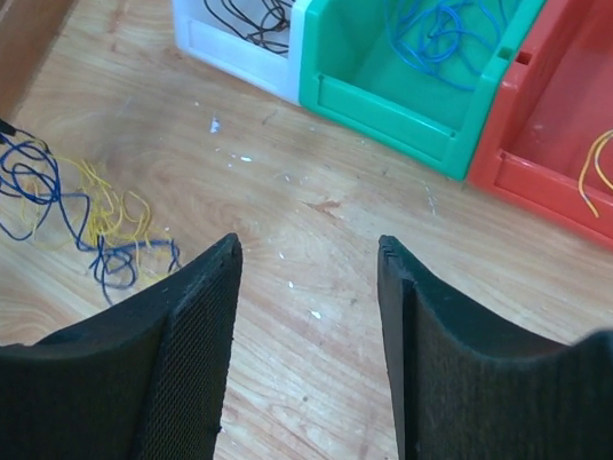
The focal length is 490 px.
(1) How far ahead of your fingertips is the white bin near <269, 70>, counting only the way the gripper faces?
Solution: 19.3 cm more.
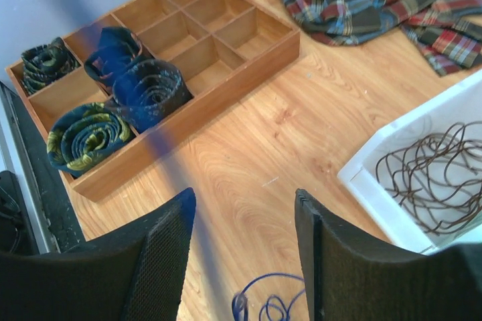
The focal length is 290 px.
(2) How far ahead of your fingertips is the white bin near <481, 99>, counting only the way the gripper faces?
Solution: 15.8 cm more.
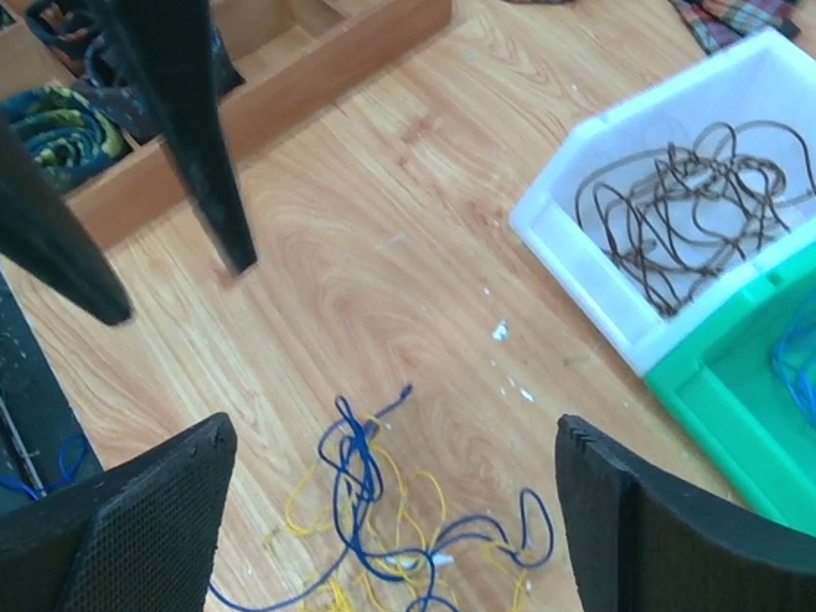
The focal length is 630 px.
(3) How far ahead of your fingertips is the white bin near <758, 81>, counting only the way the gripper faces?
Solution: 27.5 cm more.
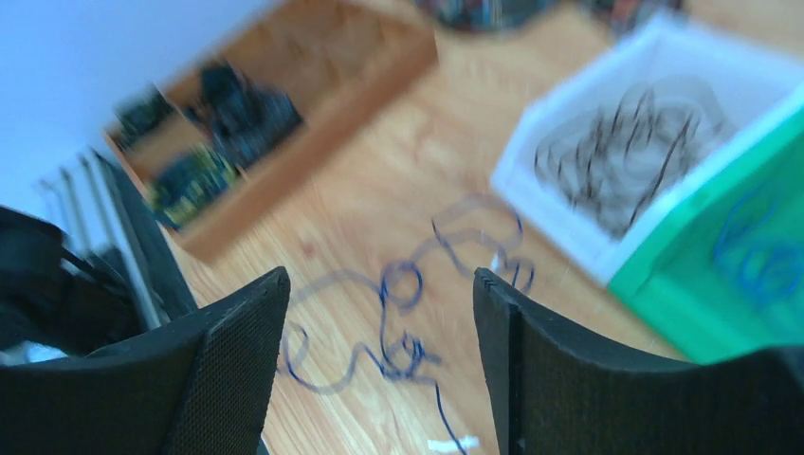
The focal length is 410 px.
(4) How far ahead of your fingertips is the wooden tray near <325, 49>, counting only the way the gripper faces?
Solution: 37.5 cm more.
